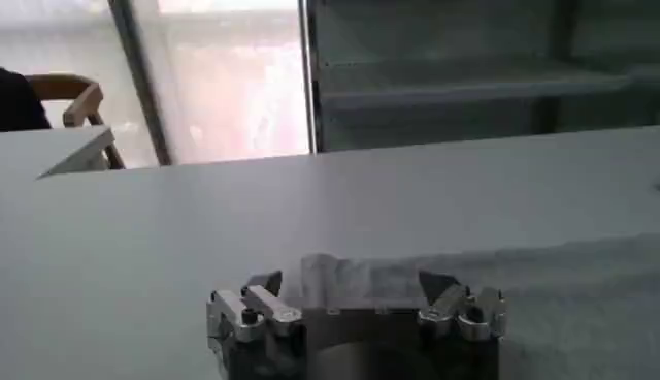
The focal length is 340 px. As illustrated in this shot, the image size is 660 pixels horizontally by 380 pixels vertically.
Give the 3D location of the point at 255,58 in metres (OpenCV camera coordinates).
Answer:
(-0.310, -0.555, 1.387)

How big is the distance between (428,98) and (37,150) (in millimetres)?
852

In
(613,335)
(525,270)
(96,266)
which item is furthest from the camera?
(96,266)

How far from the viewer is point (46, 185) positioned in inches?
15.21

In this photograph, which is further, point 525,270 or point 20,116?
point 20,116

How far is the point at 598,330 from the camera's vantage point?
190 mm

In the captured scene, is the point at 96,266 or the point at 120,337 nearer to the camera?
the point at 120,337

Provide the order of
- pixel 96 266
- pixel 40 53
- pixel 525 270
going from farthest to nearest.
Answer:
pixel 40 53 → pixel 96 266 → pixel 525 270

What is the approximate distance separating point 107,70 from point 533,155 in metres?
1.63

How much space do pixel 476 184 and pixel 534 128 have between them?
1.28 m

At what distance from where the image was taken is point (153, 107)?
4.866ft

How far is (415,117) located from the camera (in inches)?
51.94

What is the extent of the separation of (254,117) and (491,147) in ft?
4.08

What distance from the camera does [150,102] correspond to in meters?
1.47

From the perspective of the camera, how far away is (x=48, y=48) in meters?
1.37

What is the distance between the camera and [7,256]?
277 millimetres

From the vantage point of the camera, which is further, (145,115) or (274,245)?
(145,115)

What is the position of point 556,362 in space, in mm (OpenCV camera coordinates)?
(117, 87, 175)

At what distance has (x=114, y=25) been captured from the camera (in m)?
1.33

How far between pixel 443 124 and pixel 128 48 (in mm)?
1302

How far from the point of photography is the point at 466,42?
1245 millimetres

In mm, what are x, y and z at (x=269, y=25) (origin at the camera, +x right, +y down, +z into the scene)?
(-240, -660, 1324)

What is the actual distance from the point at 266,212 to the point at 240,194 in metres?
0.05
